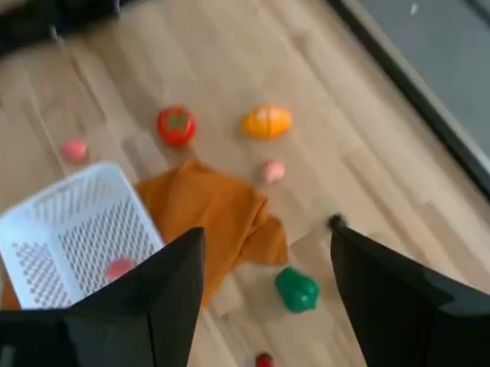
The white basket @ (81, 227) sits 432 mm from the camera.
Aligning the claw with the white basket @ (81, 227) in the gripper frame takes 220 mm left and 150 mm down.
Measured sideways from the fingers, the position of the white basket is 220 mm left.
